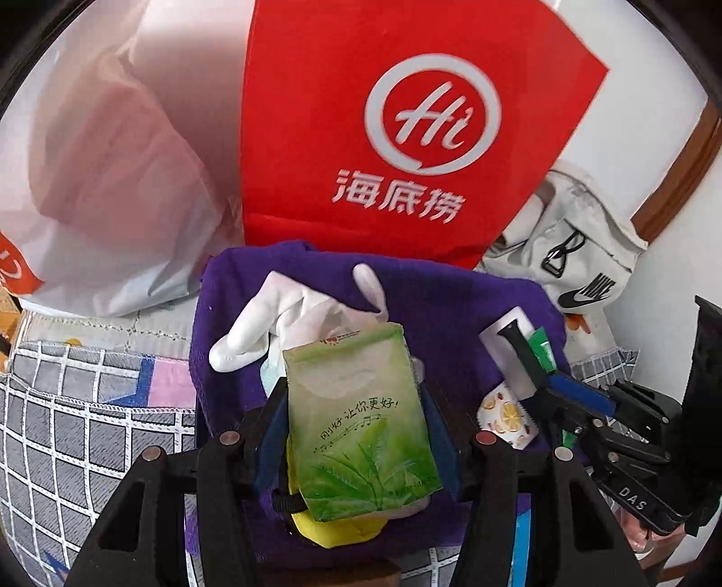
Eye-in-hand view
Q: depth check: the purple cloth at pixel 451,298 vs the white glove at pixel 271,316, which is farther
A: I think the purple cloth.
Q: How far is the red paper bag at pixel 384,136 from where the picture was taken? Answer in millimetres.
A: 141 mm from the camera.
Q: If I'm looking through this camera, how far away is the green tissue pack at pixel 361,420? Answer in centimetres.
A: Somewhere near 9.8 cm.
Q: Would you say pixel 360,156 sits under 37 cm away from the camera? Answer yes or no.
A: Yes
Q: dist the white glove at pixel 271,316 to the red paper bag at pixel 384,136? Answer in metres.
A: roughly 0.128 m
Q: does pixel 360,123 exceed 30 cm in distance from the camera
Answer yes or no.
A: No
